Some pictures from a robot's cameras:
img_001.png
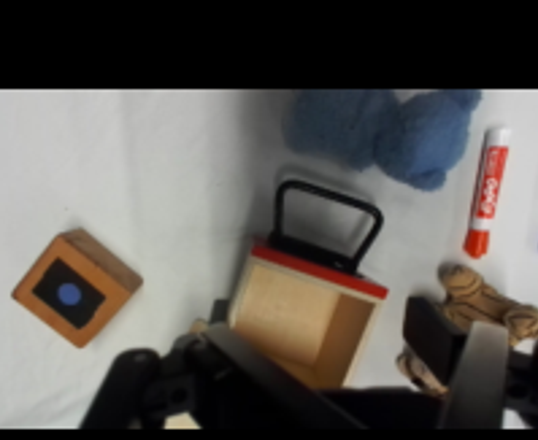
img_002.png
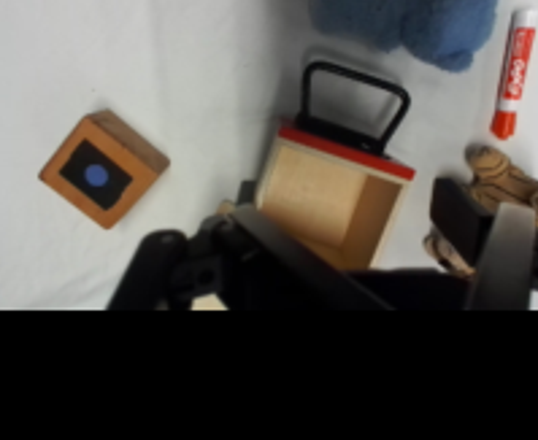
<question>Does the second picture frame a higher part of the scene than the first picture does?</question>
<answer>No.</answer>
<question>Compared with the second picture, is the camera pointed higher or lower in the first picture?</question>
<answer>Higher.</answer>
